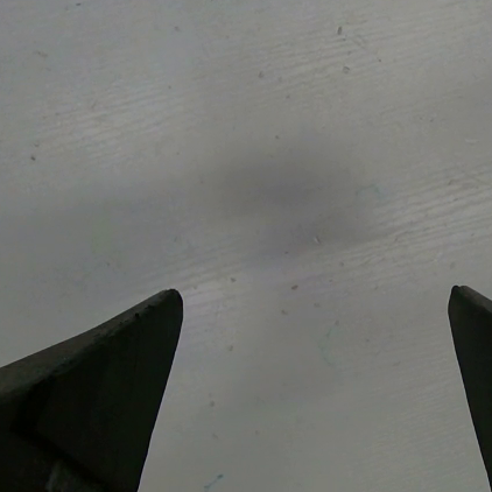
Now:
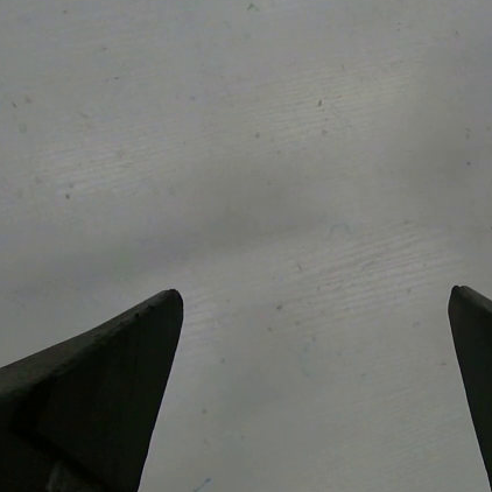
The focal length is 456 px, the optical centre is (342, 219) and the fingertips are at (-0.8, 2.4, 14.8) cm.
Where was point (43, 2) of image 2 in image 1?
out of view
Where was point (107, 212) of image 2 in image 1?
[83, 176]
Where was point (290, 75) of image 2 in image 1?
out of view
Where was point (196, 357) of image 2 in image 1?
[200, 344]
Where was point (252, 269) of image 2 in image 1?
[260, 243]
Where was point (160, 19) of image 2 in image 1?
out of view
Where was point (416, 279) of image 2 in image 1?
[462, 251]
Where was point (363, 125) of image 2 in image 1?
[395, 58]
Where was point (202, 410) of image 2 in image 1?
[210, 402]
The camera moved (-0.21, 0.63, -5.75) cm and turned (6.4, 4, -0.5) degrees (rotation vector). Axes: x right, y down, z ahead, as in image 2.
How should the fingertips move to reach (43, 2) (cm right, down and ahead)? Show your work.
Match in image 1: out of view, so can't triangulate
Depth ≈ 25.5 cm
Right of the camera ≈ -17.0 cm
Down from the camera ≈ -12.3 cm
Offset = (right, down, depth) - fingertips = (-17.0, -12.3, 25.5) - (-0.8, 2.4, 14.8) = (-16.2, -14.7, 10.7) cm
Is that point where the fingertips would close? no
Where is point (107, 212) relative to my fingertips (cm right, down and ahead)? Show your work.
Match in image 1: (83, 176)
Lens distortion: small
Without the rotation = (83, 176) rotated by (-6.4, -4, 0.5) degrees = (41, 224)
Shift in x = 41 - 107 = -66 px
Pixels from centre = 41 - 342 = -301 px
Depth = (focal length × move right - pixels from centre × move ahead) / shift = (456 × (-0.21) - (-301) × (-5.75)) / (-66) = (-95.76 - 1730.75) / (-66) = -1826.51 / (-66) = 27.7 cm
Right of the camera = (x - centre x) × depth / focal length = (107 - 342) × 27.7 / 456 = -14.3 cm
Down from the camera = (y - centre y) × depth / focal length = (212 - 219) × 27.7 / 456 = -0.4 cm
Offset = (right, down, depth) - fingertips = (-14.3, -0.4, 27.7) - (-0.8, 2.4, 14.8) = (-13.5, -2.8, 12.9) cm
Is that point where the fingertips would close? no
